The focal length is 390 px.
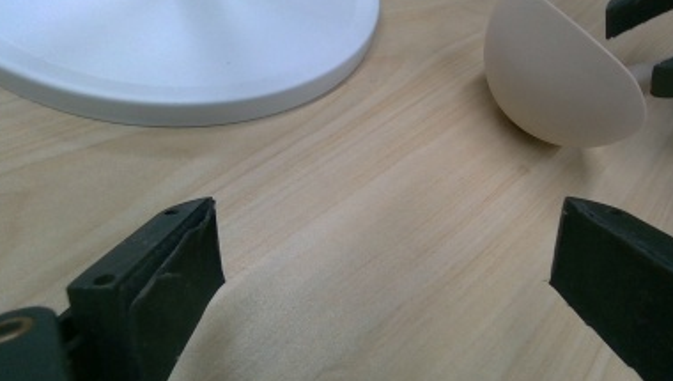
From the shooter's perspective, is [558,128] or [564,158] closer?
[558,128]

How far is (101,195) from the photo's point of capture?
135 mm

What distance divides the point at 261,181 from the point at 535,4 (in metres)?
0.129

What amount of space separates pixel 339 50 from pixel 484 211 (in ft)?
0.331

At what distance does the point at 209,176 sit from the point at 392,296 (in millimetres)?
81

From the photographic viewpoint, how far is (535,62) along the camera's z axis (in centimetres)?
15.2

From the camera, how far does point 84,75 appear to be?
148 mm

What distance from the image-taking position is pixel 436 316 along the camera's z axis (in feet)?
0.436

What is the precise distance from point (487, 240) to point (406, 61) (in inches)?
4.25

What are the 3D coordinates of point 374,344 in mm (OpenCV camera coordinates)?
(12, 50, 124)

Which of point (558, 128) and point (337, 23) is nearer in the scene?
point (558, 128)

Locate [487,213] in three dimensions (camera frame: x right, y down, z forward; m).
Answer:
(0.065, 0.010, 0.162)

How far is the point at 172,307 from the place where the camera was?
72 mm

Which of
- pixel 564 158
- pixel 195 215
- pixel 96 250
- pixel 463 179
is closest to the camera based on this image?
pixel 195 215

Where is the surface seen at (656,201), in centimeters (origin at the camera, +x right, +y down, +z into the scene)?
(16.0, 0.5, 18.6)

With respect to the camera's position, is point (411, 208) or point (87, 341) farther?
point (411, 208)

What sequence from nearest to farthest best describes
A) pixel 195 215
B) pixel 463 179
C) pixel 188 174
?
1. pixel 195 215
2. pixel 188 174
3. pixel 463 179

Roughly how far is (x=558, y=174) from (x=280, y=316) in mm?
147

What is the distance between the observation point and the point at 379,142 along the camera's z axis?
0.172 metres

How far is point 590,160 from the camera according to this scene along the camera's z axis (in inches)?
7.61

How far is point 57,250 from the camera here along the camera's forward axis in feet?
0.401

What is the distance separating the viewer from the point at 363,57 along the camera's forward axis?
0.652 feet

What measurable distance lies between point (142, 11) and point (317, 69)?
83 mm
